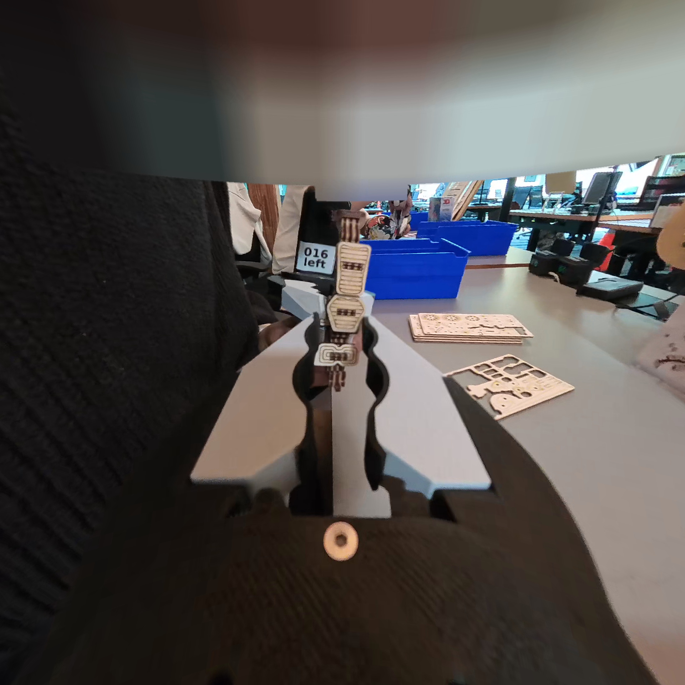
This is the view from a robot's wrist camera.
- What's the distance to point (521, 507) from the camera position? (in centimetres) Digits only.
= 5.9
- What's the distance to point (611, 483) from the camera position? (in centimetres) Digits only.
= 23.2
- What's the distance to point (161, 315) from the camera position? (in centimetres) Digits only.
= 15.6
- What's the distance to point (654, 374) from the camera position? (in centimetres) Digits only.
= 35.3
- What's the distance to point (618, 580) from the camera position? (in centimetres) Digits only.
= 17.5
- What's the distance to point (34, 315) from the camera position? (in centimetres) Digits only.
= 8.6
